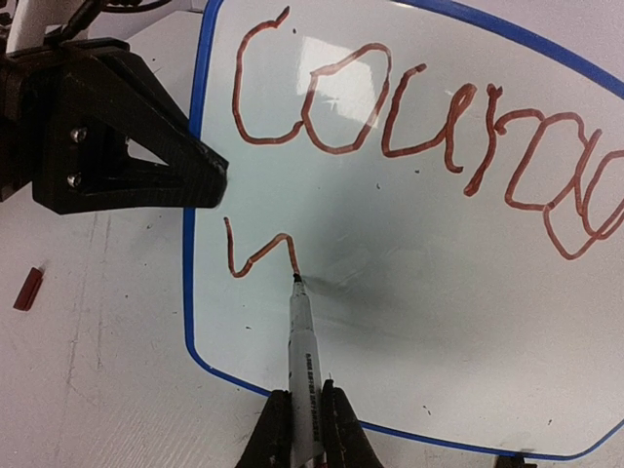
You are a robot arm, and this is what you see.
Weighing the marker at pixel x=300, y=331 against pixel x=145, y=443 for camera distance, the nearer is the marker at pixel x=300, y=331.
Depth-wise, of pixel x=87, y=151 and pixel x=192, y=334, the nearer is pixel x=87, y=151.
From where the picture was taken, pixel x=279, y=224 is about 134 millimeters away.
